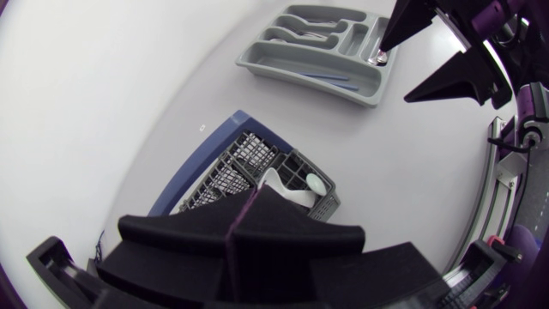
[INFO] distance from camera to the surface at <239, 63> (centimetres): 46.1
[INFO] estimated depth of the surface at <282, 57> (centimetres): 46.6
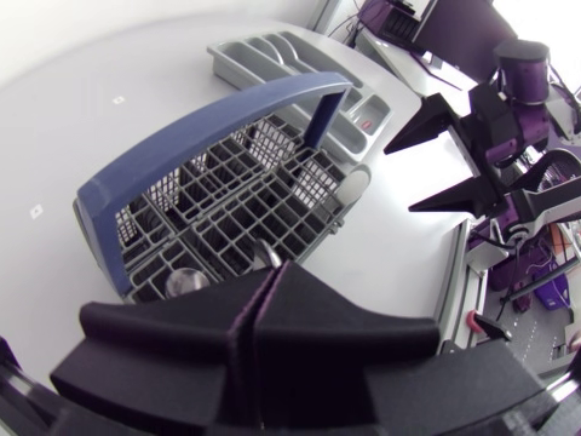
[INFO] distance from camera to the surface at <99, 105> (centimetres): 34.5
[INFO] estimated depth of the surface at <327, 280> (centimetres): 34.0
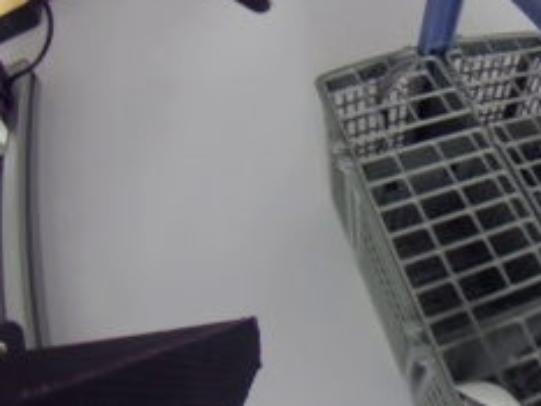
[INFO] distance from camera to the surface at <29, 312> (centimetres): 34.3
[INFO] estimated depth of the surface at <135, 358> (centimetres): 7.1
